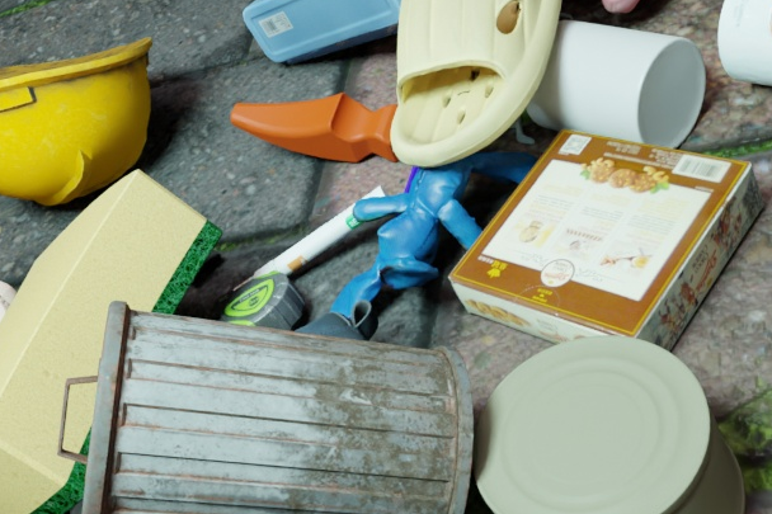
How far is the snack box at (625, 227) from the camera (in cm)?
74.2
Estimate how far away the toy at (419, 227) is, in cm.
80.2
